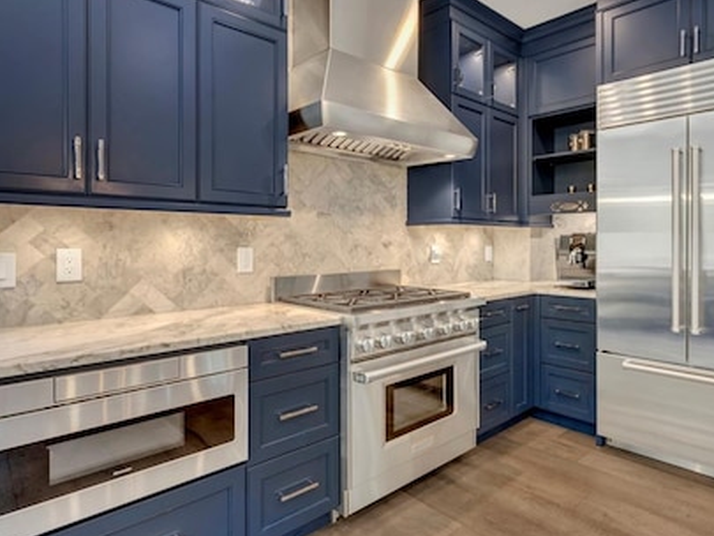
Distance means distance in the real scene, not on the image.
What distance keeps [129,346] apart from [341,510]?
1276 mm

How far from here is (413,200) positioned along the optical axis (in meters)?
3.36

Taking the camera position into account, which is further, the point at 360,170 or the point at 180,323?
the point at 360,170

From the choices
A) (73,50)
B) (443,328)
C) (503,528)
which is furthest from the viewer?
(443,328)

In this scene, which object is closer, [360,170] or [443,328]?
[443,328]

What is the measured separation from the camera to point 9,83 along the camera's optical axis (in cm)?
166

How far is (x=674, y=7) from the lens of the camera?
240 cm

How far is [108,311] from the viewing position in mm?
2218

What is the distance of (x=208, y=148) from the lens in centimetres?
208

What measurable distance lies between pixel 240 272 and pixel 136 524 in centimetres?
123

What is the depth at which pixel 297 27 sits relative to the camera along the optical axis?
8.44 ft

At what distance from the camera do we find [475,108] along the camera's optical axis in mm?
3159

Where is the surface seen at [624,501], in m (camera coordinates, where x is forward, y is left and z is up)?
(2.30, -1.37, -1.18)

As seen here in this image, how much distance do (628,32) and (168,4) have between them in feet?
8.29

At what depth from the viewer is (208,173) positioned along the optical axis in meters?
2.09

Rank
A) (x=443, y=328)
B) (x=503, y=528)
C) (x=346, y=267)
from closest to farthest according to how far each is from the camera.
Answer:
(x=503, y=528)
(x=443, y=328)
(x=346, y=267)

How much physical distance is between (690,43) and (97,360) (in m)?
3.17

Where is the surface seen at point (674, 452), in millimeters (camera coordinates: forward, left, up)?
(2550, -1830, -1056)

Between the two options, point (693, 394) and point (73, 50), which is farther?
point (693, 394)

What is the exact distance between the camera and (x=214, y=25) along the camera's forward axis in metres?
2.06

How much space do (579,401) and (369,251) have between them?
5.72ft

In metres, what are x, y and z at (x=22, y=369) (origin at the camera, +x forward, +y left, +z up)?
(1.46, 0.93, -0.28)

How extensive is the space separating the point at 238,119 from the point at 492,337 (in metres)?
2.00
